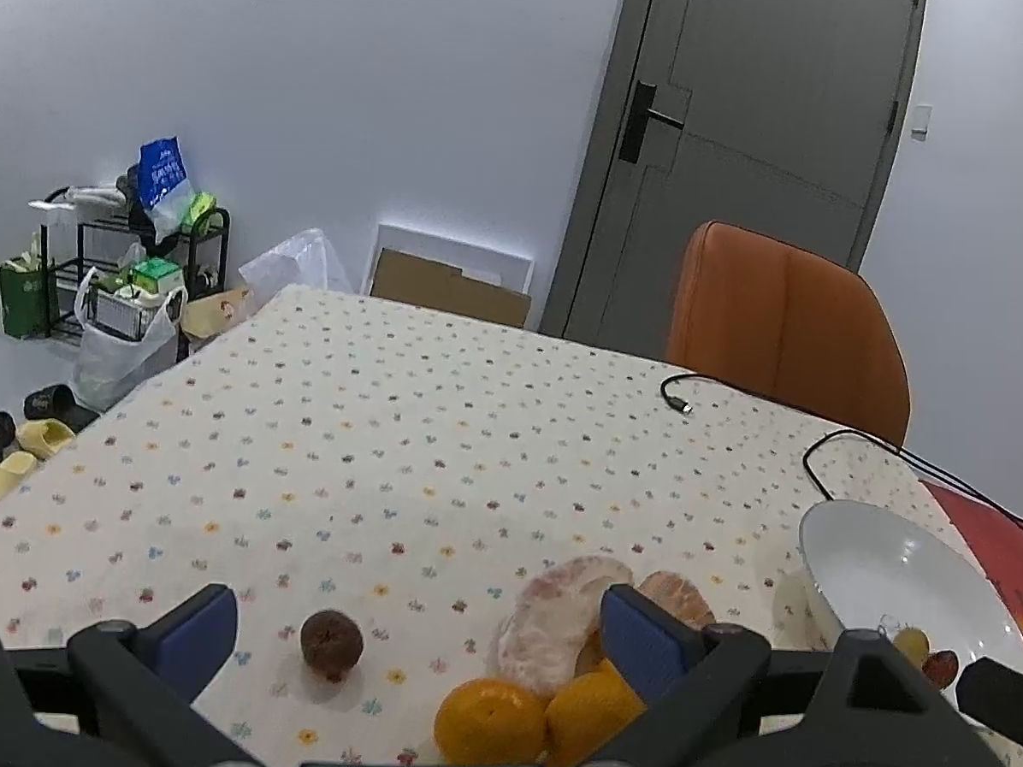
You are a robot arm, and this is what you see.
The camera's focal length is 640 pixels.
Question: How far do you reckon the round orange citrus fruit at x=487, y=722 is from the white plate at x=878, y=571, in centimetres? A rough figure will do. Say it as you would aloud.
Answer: thirty-three centimetres

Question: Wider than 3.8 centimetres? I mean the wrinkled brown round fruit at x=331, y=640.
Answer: no

